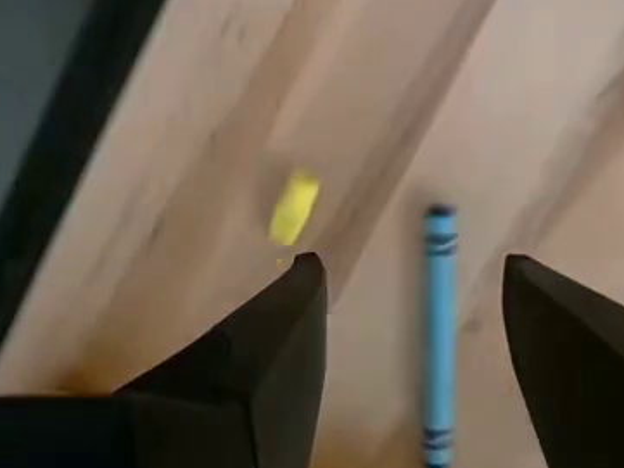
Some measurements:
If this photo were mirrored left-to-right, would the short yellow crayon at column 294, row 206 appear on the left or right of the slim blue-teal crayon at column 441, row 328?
right
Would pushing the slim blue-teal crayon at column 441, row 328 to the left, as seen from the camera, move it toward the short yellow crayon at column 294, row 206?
yes
